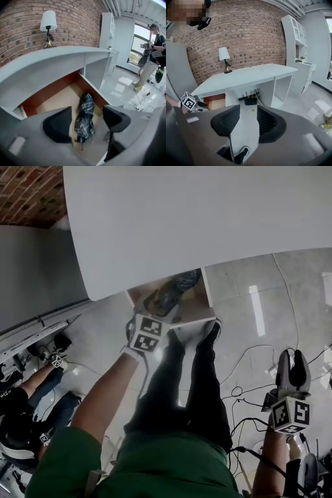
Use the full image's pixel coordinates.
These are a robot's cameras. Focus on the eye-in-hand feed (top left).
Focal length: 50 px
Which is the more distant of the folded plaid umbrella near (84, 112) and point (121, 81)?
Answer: point (121, 81)
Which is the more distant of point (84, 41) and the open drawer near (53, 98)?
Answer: point (84, 41)
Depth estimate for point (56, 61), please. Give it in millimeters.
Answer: approximately 110 millimeters
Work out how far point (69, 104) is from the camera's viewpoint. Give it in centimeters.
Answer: approximately 24.0 centimeters
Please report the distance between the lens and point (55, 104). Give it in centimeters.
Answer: approximately 21.6 centimeters
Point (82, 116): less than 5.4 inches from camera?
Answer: nope
